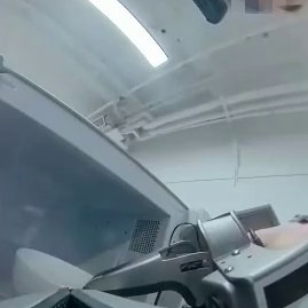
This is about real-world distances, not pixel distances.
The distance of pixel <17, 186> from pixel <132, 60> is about 2.8 metres.
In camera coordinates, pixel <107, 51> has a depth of 2.5 metres.
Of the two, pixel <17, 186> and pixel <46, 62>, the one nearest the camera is pixel <17, 186>.
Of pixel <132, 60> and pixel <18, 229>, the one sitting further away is pixel <132, 60>.
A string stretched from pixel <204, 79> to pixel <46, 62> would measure 2.5 metres.
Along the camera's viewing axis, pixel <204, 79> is 2.7 metres out.
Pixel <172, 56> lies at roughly 2.6 metres from the camera.
